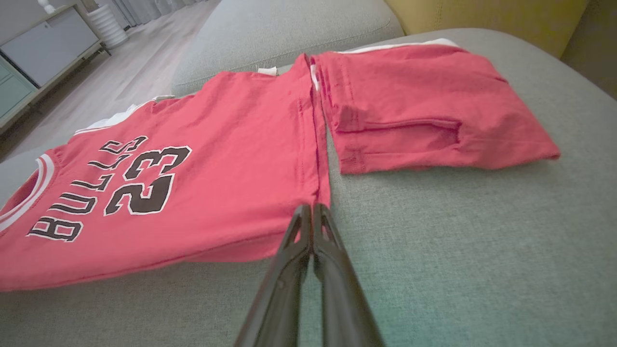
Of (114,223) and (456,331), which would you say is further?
(114,223)

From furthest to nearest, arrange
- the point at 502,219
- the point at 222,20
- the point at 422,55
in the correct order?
the point at 222,20, the point at 422,55, the point at 502,219

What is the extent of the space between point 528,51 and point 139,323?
1.604 ft

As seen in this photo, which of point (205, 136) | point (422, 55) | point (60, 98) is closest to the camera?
point (422, 55)

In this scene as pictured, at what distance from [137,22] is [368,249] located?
4.19 metres

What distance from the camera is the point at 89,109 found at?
5.057 feet

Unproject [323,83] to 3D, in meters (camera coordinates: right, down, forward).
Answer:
(0.013, -0.095, 0.204)

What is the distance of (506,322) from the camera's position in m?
0.12

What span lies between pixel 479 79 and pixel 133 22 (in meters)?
4.18

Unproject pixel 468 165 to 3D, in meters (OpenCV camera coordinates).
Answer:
(0.108, -0.019, 0.159)

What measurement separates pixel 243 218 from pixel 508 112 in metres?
0.20

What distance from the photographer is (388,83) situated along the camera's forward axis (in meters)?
0.19

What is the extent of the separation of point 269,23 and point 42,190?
1.708 feet

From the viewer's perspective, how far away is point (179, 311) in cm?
16.6

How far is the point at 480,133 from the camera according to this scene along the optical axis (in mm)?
151

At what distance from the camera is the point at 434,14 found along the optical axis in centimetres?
41.9

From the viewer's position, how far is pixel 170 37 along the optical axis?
83.51 inches

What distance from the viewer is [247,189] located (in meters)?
0.20

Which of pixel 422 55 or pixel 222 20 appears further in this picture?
pixel 222 20

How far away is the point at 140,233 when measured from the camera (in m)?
0.19

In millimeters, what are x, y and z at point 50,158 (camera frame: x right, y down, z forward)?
(-359, -47, 314)

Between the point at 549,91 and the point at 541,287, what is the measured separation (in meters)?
0.21

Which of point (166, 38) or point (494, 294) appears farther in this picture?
point (166, 38)
